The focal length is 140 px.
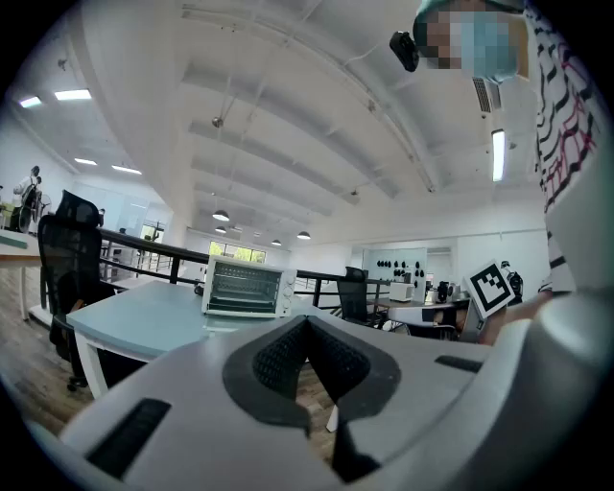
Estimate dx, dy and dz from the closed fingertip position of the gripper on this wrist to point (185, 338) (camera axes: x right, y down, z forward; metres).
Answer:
(-0.360, 0.218, 0.201)

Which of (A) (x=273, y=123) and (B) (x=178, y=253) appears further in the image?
(A) (x=273, y=123)

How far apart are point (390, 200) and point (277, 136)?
3778 millimetres

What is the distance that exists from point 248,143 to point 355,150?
2541 millimetres

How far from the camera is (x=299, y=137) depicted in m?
2.74

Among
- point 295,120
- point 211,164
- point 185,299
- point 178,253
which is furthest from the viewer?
point 211,164

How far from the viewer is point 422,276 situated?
4.07 meters

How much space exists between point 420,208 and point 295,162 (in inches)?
148.35

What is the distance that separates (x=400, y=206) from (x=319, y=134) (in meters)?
3.17

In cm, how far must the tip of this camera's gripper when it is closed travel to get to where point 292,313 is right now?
79.1

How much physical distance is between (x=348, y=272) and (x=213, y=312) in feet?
4.88

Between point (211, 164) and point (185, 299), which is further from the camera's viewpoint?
point (211, 164)

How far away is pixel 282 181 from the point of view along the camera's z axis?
428.5cm

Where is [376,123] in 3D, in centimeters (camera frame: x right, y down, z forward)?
(129.2, -224.9, 203.5)

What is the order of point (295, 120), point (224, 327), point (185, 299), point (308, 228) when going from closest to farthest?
point (224, 327)
point (185, 299)
point (295, 120)
point (308, 228)

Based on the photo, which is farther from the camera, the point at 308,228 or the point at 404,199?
the point at 308,228

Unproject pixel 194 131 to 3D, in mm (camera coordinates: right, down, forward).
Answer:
(-2566, -2633, 2330)

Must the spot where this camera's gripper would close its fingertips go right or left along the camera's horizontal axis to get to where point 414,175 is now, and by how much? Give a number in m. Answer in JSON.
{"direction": "right", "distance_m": 2.773}

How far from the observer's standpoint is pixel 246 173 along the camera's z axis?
3969mm

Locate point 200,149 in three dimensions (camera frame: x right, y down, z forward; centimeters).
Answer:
(-280.7, -260.1, 296.8)

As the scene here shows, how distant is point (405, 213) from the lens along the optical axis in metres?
3.80

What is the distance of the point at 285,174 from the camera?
392.2cm

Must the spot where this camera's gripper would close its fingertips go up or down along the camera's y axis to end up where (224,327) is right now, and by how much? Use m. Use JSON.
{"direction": "down", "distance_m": 0.250}

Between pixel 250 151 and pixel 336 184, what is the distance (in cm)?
259.0

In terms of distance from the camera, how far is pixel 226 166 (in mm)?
3675

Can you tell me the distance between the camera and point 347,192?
4333 mm

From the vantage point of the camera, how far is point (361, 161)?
10.356ft
